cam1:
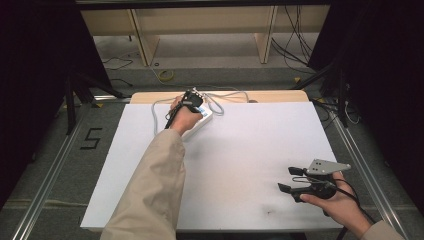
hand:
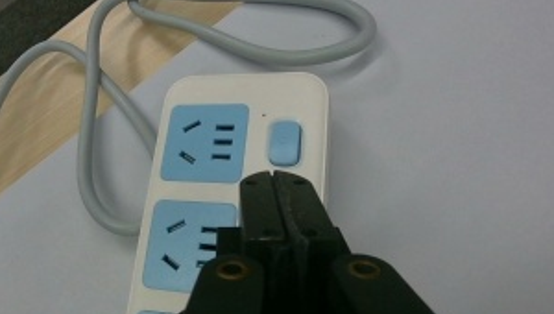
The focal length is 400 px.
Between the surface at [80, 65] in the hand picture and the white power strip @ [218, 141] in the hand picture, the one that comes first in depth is the white power strip @ [218, 141] in the hand picture.
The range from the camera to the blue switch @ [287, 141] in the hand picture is 15.6 centimetres.
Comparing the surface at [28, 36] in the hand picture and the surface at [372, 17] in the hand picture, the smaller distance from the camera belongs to the surface at [372, 17] in the hand picture.
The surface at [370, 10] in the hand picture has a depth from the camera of 21.0 centimetres.
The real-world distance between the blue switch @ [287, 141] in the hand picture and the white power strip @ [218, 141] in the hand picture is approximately 2.9 centimetres.
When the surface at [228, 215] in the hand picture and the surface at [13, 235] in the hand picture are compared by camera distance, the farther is the surface at [13, 235] in the hand picture.
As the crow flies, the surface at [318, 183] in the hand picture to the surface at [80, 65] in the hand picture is 19.2 centimetres.
